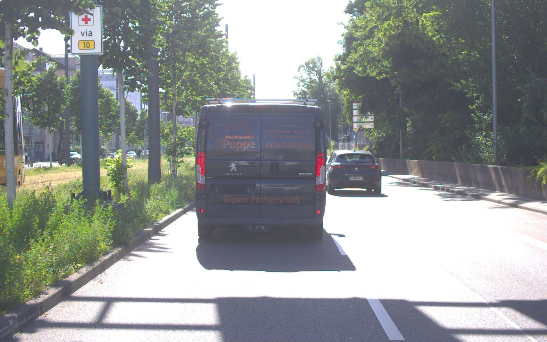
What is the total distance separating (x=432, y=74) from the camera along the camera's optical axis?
164 ft

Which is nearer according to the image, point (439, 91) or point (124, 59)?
point (124, 59)

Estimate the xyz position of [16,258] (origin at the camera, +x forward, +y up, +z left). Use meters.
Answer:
(9.04, -0.84, 2.36)

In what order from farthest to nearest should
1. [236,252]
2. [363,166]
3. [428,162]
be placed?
1. [428,162]
2. [363,166]
3. [236,252]

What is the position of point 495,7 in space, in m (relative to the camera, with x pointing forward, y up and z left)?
(35.60, 5.80, -8.17)

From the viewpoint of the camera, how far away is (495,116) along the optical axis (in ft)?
122

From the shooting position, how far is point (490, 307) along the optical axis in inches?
365

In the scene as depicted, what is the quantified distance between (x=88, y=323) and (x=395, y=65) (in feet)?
159

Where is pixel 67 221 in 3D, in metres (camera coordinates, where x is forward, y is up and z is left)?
(12.07, -0.66, 2.53)

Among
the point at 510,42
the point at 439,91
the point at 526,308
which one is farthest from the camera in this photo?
the point at 439,91

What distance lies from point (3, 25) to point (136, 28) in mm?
9296

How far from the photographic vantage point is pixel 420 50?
5505 centimetres

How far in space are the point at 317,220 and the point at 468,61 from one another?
30410 mm

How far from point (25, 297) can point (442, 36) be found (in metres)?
37.6

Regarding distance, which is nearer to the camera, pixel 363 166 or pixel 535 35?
pixel 363 166

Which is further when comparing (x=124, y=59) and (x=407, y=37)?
(x=407, y=37)

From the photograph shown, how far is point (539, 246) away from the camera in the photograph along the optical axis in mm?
14787

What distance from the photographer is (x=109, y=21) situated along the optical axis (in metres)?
18.1

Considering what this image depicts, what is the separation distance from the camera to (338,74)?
228ft

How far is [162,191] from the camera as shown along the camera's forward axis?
2200 cm

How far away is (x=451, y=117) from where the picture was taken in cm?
4438

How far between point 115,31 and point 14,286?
14.2m

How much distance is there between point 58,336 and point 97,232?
14.0 ft
